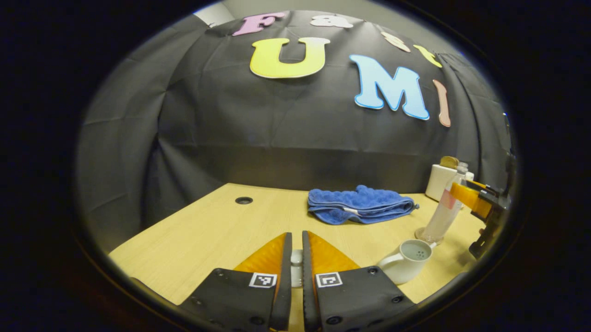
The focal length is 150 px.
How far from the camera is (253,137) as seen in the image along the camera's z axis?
20.83 inches

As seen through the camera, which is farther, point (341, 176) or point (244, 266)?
point (341, 176)

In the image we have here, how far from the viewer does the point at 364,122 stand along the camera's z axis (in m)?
0.487

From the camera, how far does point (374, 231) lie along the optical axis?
12.06 inches

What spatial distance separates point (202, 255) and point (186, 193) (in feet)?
1.626

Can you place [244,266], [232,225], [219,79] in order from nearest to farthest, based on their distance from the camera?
[244,266]
[232,225]
[219,79]

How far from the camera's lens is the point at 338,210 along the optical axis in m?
0.367

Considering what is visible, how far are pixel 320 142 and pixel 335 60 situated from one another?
0.423 m

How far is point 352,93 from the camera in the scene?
46.8cm

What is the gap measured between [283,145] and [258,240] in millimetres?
379

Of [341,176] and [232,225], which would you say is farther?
[341,176]

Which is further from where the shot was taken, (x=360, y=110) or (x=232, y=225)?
(x=360, y=110)

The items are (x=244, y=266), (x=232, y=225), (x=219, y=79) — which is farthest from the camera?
(x=219, y=79)

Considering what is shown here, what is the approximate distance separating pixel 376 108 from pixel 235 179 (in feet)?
2.202

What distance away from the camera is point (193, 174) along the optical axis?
54.5cm

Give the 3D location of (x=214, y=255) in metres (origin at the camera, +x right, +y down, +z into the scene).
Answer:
(-0.148, 0.177, 0.195)

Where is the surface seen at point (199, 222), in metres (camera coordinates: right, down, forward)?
(-0.240, 0.150, 0.287)

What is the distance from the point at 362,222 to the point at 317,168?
0.917ft

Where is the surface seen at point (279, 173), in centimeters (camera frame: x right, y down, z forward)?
(-6.4, 1.8, 57.1)

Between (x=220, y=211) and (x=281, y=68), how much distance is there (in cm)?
61.5

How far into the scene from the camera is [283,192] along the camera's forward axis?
566 millimetres

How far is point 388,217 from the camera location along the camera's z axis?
356 millimetres

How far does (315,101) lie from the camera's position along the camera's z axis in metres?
0.490
